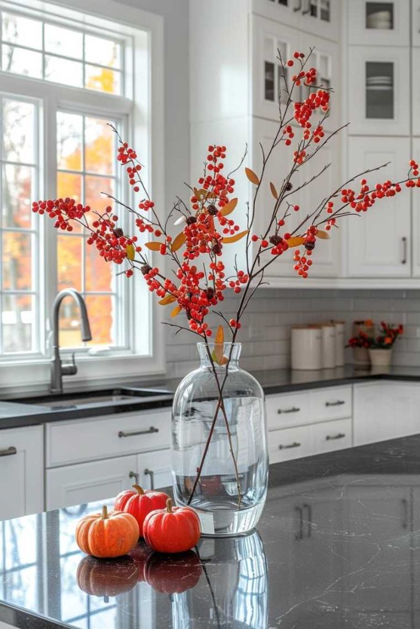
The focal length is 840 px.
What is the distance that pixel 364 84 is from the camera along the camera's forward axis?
464 centimetres

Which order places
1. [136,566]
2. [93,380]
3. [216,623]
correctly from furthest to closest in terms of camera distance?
[93,380] → [136,566] → [216,623]

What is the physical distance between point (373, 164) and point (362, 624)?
3913 millimetres

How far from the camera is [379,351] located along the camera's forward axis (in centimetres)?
496

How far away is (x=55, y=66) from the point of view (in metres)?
3.96

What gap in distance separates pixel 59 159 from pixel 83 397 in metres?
1.13

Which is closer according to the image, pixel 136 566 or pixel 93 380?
pixel 136 566

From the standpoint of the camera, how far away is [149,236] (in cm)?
414

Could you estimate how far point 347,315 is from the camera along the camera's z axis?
5.34 meters

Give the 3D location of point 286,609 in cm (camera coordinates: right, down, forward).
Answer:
(10, 37, 106)

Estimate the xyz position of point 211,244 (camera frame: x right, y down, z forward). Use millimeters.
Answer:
(2, -110, 1320)

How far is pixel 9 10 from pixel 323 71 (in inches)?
66.6

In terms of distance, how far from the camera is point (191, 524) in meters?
1.27

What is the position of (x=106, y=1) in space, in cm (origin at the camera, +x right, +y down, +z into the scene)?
(-49, -147, 397)

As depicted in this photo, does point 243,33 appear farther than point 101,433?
Yes

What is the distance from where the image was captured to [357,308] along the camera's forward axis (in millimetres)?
5309

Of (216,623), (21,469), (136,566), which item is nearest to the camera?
(216,623)

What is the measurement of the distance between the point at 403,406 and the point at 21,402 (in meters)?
2.00

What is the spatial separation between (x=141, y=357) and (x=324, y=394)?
36.2 inches

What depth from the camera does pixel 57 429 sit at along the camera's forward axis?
2.93 m

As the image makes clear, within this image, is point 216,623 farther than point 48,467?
No

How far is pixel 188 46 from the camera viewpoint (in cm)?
439

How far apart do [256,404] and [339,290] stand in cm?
408
